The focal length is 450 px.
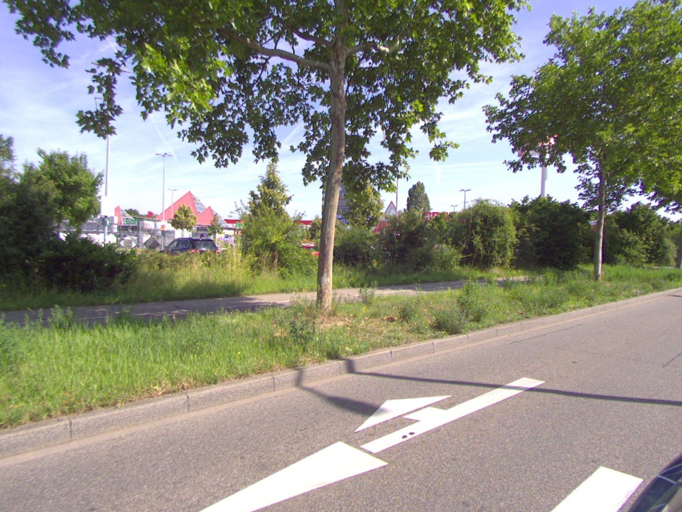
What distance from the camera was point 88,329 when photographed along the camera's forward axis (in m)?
6.84

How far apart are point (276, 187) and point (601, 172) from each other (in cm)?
1553

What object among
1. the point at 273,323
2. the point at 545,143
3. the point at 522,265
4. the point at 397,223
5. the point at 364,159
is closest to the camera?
the point at 273,323

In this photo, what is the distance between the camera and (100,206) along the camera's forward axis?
28.6 meters

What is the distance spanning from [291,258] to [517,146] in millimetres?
9968

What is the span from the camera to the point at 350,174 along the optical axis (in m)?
10.5

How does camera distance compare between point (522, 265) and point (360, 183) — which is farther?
point (522, 265)

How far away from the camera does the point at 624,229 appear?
49.8 meters

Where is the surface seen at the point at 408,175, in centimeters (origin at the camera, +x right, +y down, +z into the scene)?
(147, -170, 1002)

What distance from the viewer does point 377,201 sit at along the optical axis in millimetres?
30075

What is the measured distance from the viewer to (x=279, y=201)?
24495mm

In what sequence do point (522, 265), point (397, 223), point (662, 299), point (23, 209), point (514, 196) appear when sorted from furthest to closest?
1. point (514, 196)
2. point (522, 265)
3. point (397, 223)
4. point (662, 299)
5. point (23, 209)

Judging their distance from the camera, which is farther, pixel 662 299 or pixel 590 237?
pixel 590 237

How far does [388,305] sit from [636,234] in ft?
158

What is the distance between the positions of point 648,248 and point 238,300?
49905 millimetres

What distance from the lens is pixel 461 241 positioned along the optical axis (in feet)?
85.7

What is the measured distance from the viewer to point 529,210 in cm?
2898

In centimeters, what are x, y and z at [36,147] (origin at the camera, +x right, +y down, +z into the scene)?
(-2045, -705, 2879)

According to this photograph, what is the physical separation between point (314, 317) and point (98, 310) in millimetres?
5534

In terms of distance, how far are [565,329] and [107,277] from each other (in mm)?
11584

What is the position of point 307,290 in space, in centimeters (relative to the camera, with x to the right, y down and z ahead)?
(-58, 57, 764)

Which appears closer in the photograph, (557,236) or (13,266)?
(13,266)

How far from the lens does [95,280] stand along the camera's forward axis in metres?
11.7
